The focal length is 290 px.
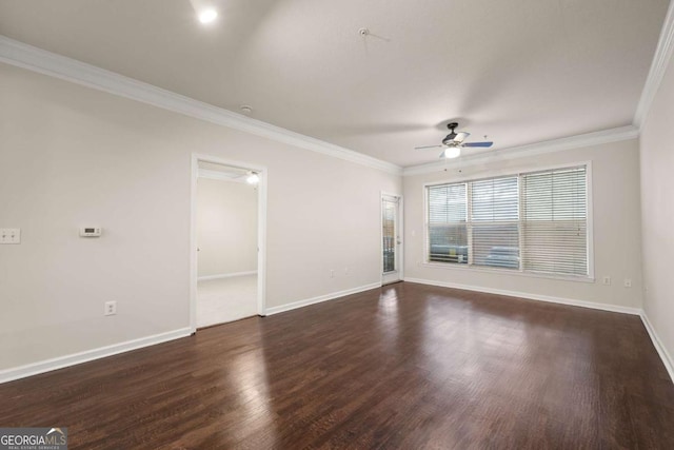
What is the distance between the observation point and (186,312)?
11.2 feet

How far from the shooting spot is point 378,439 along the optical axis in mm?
1723

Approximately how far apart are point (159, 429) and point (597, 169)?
6.31 meters

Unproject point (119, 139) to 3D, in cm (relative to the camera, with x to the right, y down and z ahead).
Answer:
(-224, -88, 296)

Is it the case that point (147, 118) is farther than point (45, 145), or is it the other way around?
point (147, 118)

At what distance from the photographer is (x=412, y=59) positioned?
2609 millimetres

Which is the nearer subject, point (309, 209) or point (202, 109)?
point (202, 109)

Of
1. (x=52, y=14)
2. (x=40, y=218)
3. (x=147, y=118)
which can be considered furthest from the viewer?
(x=147, y=118)

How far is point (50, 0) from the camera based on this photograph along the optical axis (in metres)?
1.96

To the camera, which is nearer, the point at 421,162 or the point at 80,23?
the point at 80,23

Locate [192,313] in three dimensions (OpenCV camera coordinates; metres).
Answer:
(-1.75, 1.07, 3.46)

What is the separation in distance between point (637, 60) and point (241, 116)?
4203 mm

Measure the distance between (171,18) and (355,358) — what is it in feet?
10.6

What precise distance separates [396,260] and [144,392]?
18.2 feet

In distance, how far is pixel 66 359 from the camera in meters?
2.64

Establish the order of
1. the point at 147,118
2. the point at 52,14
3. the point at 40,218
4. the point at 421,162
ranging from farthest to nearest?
the point at 421,162, the point at 147,118, the point at 40,218, the point at 52,14

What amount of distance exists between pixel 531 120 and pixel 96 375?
574cm

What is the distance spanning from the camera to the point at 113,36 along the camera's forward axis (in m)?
2.31

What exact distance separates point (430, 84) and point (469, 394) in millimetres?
2916

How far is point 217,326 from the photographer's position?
12.3ft

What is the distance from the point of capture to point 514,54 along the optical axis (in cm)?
251

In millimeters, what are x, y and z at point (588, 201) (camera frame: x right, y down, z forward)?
(4057, -374, 4633)

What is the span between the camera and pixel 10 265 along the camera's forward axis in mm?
2412
